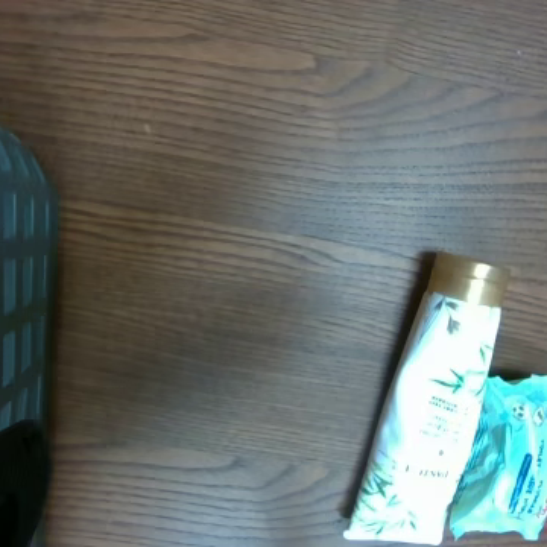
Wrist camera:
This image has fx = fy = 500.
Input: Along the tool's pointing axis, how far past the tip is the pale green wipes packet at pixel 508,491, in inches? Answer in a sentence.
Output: Moving straight along its axis, the tool tip reaches the level of the pale green wipes packet at pixel 508,491 after 6.4 inches.
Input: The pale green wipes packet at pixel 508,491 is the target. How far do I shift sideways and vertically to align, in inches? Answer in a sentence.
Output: In the plane normal to the approach direction, the tool must move to align with the pale green wipes packet at pixel 508,491 by 5.5 inches to the right and 8.1 inches down.
